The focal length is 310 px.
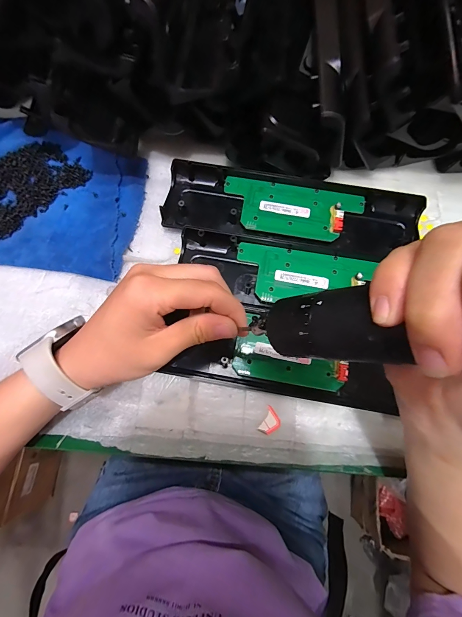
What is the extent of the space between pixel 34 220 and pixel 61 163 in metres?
0.068

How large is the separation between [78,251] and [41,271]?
4.0cm

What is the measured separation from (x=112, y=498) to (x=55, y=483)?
0.755m

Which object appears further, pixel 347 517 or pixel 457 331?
pixel 347 517

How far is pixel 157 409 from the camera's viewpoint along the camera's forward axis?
0.268 metres

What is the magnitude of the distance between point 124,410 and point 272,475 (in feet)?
0.769

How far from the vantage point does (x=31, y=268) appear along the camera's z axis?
0.295 m

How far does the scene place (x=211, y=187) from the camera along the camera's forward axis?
12.43 inches

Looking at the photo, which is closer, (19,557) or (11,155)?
(11,155)

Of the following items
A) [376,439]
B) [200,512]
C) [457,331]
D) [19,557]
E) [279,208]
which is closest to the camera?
[457,331]

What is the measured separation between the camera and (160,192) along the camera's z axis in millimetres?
317

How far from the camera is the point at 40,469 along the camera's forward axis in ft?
2.862

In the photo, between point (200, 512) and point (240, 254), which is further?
point (200, 512)

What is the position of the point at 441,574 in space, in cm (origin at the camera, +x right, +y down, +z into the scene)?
(15.2, 19.2, 22.3)

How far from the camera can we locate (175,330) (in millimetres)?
204

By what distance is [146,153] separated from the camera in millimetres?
335

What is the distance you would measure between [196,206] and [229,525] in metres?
0.343

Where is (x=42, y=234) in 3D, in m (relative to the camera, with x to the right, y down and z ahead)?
(-0.184, -0.072, 0.301)

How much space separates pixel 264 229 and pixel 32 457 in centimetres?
90.2

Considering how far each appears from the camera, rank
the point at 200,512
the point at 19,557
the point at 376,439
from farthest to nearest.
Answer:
the point at 19,557, the point at 200,512, the point at 376,439

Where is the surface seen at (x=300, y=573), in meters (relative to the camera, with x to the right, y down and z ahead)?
(0.072, 0.274, 0.320)

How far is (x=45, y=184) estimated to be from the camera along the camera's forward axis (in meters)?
0.314

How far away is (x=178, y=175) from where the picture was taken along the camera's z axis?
1.025 feet
